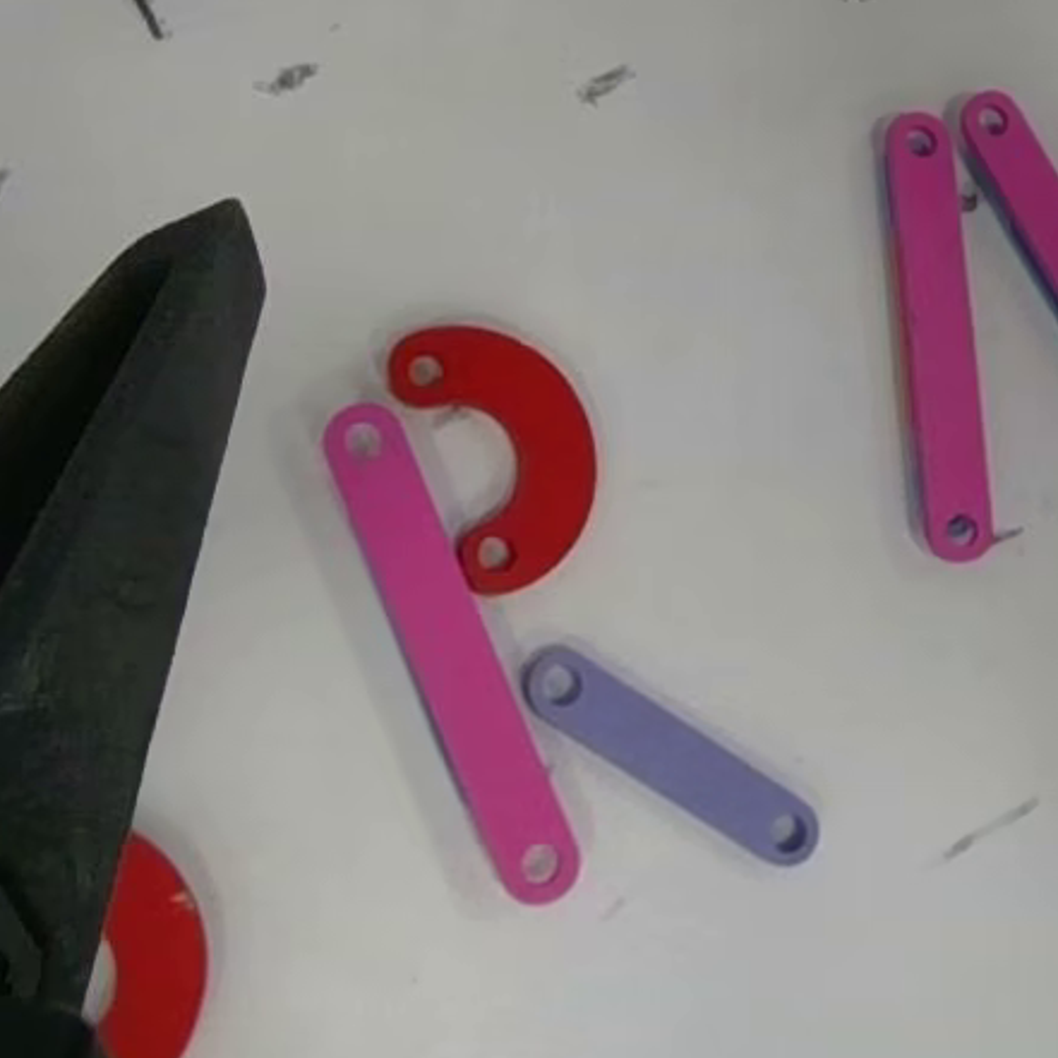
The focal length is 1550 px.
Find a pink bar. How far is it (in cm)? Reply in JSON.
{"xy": [915, 149], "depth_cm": 45.9}
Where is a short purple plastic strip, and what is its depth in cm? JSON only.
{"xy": [586, 701], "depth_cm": 39.2}
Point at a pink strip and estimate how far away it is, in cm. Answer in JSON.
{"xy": [469, 694], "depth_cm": 37.9}
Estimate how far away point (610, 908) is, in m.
0.390
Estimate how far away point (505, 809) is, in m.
0.376
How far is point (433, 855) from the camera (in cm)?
38.0
